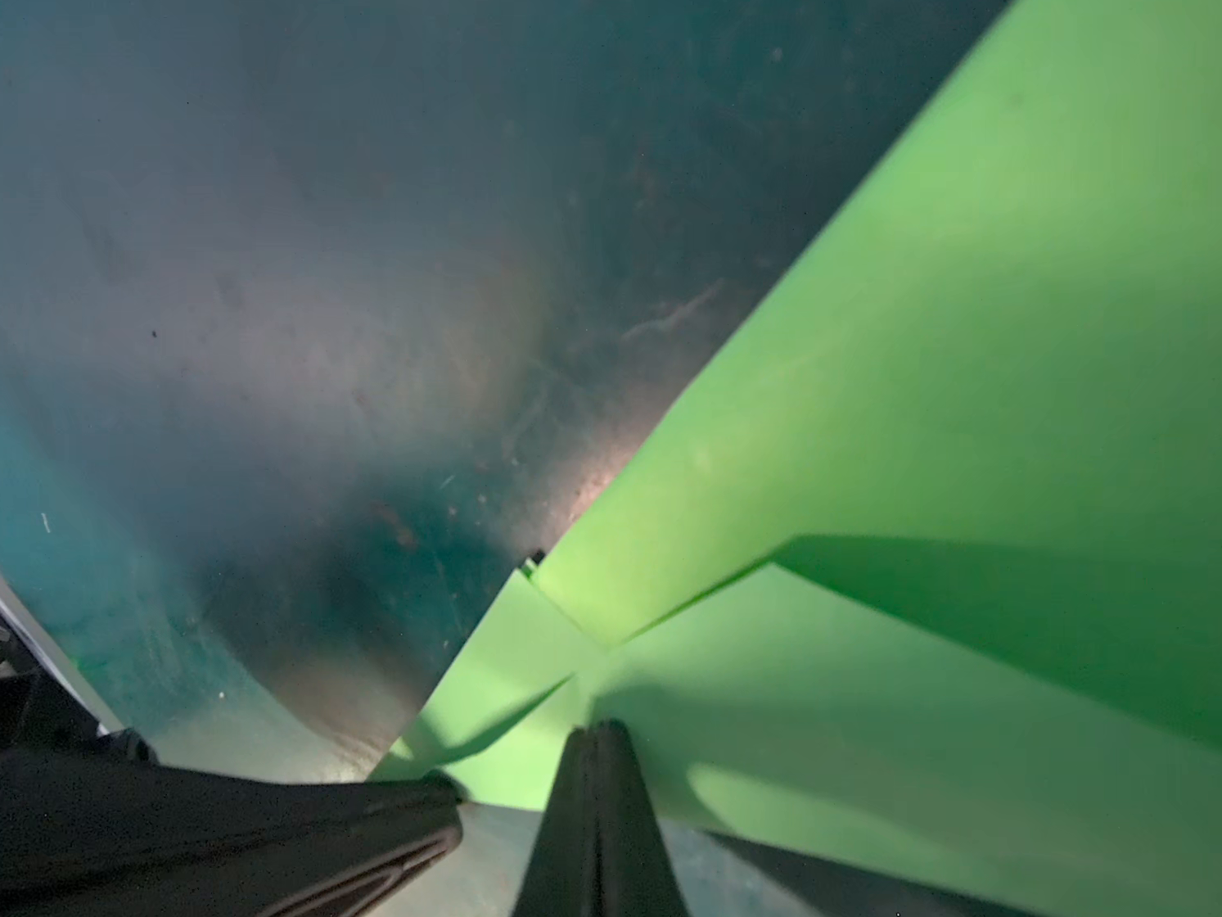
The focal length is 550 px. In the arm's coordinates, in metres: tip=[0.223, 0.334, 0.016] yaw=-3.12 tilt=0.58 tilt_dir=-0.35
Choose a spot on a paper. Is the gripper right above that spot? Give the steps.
Paper: pixel (986, 416)
Going straight down, the gripper lands at: (595, 736)
Offset right in the picture ≈ 0.048 m
Offset up in the picture ≈ 0.061 m
Picture right, in the arm's axes = (cos(yaw), sin(yaw)) = (cos(-3.12), sin(-3.12)) = (-1.000, -0.022)
Picture up, in the arm's axes = (-sin(yaw), cos(yaw)) = (0.022, -1.000)
Move = offset right * picture right + offset up * picture up = 0.048 * (-1.000, -0.022) + 0.061 * (0.022, -1.000) = (-0.047, -0.062) m
New position = tip + move = (0.223, 0.334) + (-0.047, -0.062) = (0.176, 0.272) m
Distance to move = sqrt((-0.047)^2 + (-0.062)^2) = 0.078 m
Lined up (within 0.02 m)? 0.078 >= 0.02, so no
